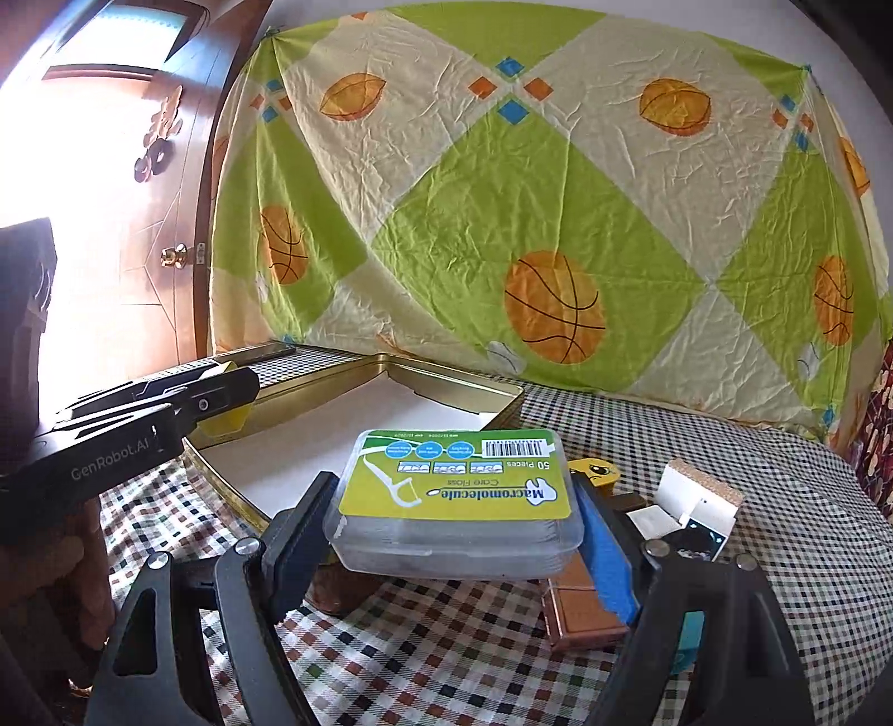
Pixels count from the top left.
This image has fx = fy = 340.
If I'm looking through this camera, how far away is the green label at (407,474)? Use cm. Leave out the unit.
10.6

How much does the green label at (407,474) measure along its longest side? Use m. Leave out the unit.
0.069

